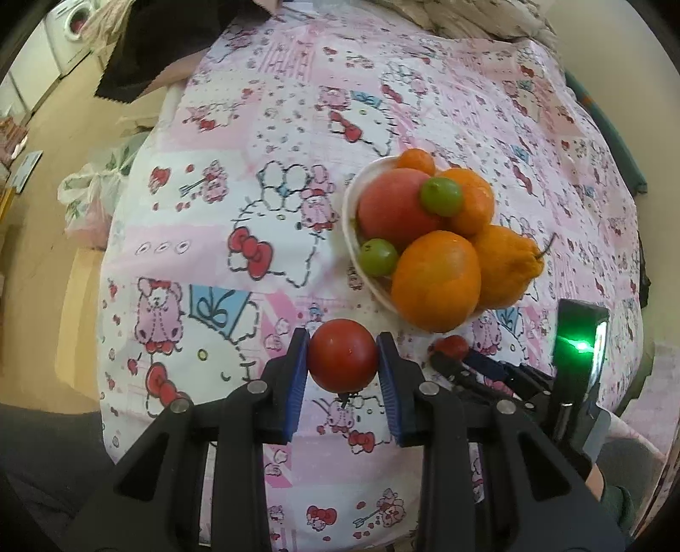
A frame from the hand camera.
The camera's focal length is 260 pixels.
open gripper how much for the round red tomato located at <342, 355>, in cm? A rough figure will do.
3 centimeters
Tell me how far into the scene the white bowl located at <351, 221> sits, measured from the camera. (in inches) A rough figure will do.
9 inches
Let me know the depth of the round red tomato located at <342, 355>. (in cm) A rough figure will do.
11 centimeters
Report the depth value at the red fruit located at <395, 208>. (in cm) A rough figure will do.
21 centimeters
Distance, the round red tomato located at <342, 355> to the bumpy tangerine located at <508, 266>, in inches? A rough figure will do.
7 inches
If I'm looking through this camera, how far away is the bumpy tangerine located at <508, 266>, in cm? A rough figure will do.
19 centimeters
